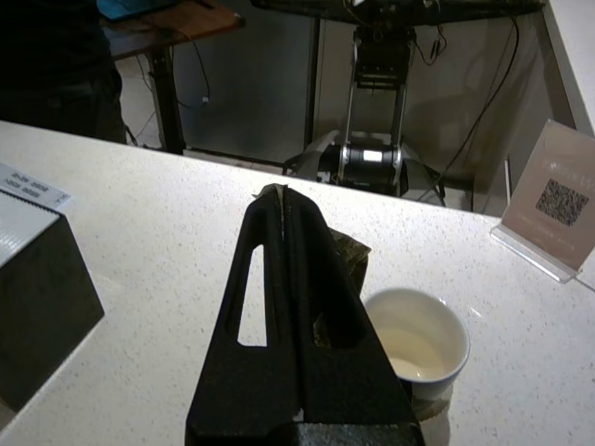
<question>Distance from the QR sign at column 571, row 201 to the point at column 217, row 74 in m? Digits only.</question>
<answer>1.49</answer>
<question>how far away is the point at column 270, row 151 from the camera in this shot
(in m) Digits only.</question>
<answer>1.96</answer>
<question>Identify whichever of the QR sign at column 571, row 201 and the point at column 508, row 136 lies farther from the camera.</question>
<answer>point at column 508, row 136</answer>
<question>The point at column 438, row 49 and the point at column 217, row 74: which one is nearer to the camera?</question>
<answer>point at column 438, row 49</answer>
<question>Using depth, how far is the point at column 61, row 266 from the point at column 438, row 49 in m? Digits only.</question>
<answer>1.36</answer>
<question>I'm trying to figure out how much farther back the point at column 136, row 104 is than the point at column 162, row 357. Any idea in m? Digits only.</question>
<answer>1.77</answer>
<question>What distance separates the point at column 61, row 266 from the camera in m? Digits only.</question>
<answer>0.39</answer>
